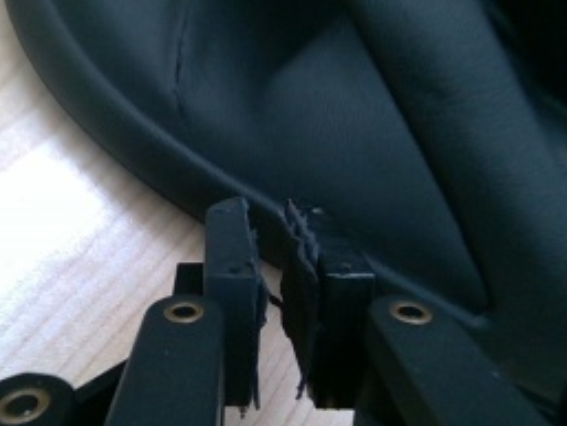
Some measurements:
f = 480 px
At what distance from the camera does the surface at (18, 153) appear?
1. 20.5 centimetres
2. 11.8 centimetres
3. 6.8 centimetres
2
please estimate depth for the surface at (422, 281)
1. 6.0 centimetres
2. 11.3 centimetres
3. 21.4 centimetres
2
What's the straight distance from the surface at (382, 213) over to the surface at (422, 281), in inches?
0.7 inches
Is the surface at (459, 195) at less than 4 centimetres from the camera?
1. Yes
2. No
2
